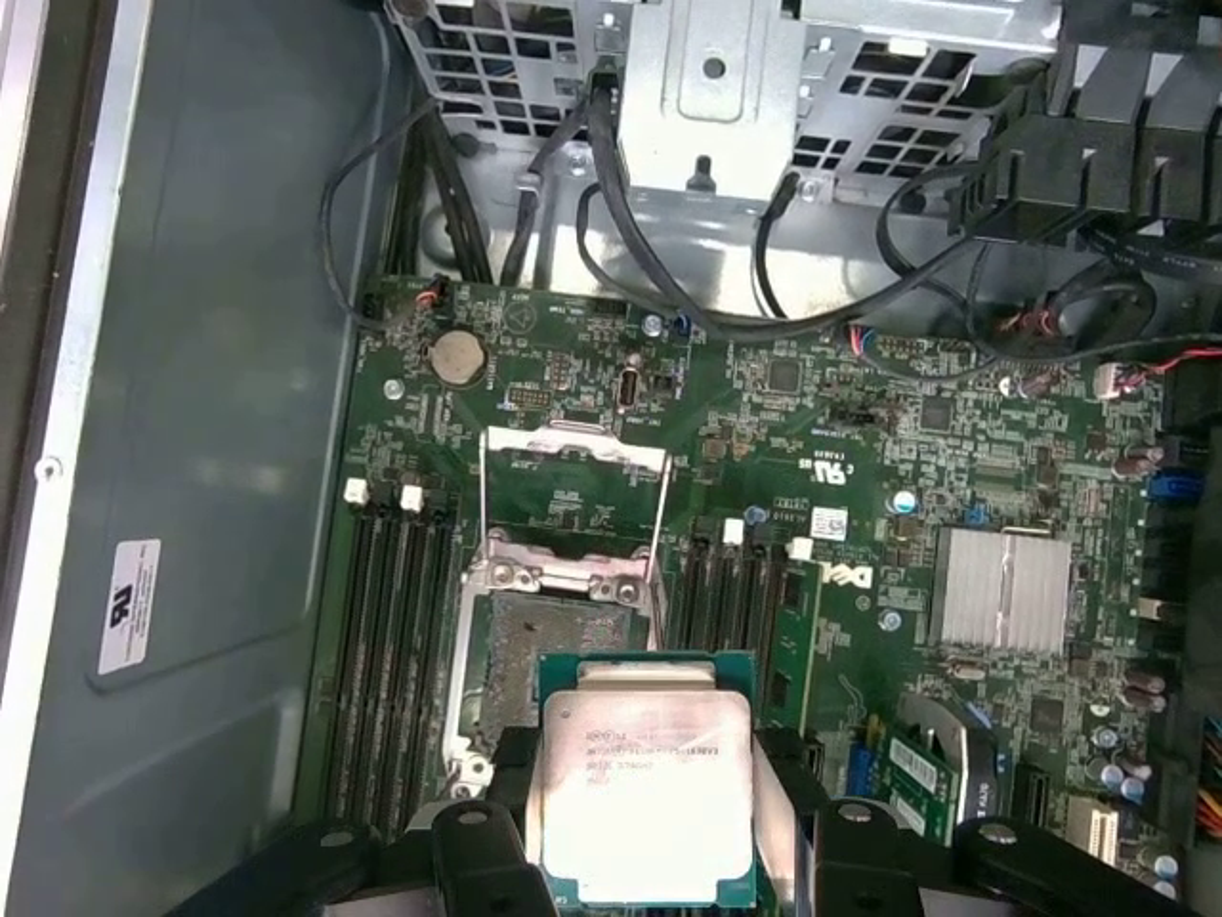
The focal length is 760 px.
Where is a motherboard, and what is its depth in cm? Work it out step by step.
Location: (579, 476)
Endpoints: (328, 546), (1134, 642)
Size in pixels = sqrt((1134 - 328)^2 + (642 - 546)^2) = 812 px
Real size: about 30.1 cm
Depth = focal length * real size / size in pixels = 760 * 30.1 / 812 = 28.2 cm
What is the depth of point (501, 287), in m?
0.290
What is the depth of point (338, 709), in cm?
27.7
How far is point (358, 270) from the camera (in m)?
0.284
